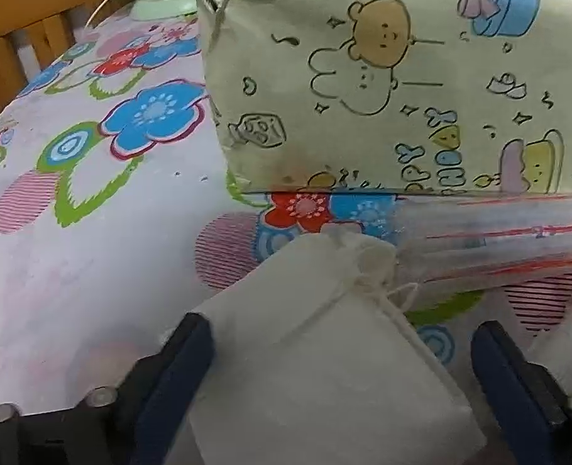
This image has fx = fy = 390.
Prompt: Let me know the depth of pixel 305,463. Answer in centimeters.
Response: Roughly 9.1 centimeters.

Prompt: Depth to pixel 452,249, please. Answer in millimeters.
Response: 142 millimeters, roughly.

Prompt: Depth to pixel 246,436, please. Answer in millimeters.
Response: I'd say 99 millimeters.

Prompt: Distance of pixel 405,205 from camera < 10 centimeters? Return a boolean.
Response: false

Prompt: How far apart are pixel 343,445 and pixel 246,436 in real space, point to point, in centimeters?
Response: Looks like 2.7 centimeters.

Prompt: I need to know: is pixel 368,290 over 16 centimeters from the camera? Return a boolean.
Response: false

